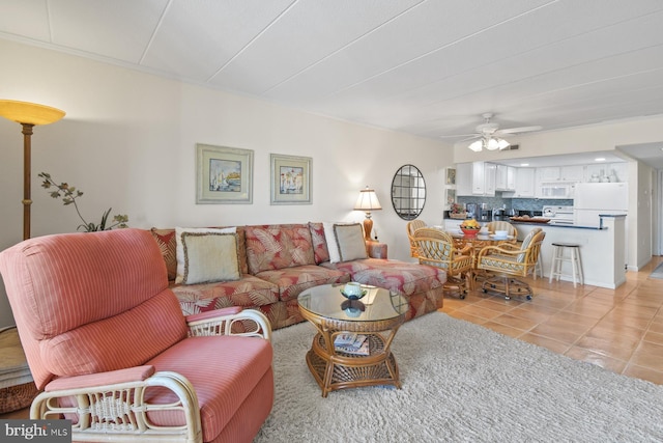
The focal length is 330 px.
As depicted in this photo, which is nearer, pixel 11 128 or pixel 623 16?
pixel 623 16

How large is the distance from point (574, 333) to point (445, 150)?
161 inches

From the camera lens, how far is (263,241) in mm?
3518

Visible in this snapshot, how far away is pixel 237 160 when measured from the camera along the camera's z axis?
3705 mm

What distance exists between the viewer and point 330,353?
6.77 ft

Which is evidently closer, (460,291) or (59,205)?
(59,205)

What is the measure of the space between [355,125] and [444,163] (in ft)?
7.82

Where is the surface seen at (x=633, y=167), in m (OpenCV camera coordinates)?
(5.51, -0.98, 5.96)

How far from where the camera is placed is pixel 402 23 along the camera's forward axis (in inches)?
87.5

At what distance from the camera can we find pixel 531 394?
2.05m

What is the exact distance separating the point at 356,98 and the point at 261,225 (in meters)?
1.84

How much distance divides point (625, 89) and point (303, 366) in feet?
13.7

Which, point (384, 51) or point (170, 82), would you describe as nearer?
point (384, 51)

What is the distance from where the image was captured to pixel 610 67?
2.87 m

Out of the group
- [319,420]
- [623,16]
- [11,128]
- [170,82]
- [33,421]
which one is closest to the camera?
[33,421]

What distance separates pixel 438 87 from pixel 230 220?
105 inches

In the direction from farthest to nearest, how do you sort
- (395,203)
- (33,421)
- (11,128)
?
(395,203) → (11,128) → (33,421)

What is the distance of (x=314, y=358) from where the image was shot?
2262 mm

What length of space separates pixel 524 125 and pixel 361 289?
13.4 ft

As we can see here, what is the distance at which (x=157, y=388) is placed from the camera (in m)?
1.32

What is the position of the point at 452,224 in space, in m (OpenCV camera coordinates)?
(2.32, 0.06, 6.29)

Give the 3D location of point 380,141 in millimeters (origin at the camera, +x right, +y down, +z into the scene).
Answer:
(786, -1274, 5219)

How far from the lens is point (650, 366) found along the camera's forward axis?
2.45 m
